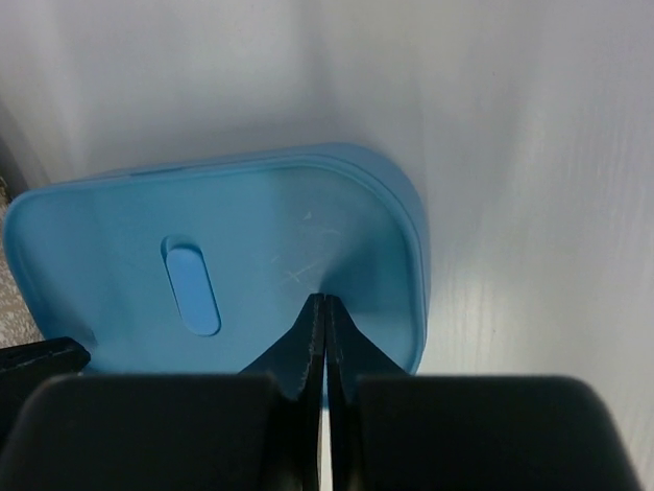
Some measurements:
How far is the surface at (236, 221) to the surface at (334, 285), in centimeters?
Roughly 4.2 centimeters
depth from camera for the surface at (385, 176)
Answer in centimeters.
Roughly 15.8 centimeters
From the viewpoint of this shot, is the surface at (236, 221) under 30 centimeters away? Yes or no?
Yes
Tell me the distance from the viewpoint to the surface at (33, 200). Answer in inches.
Roughly 6.9 inches
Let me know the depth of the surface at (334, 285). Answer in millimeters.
Roughly 146 millimeters
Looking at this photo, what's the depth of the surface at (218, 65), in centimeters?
Roughly 17.8 centimeters
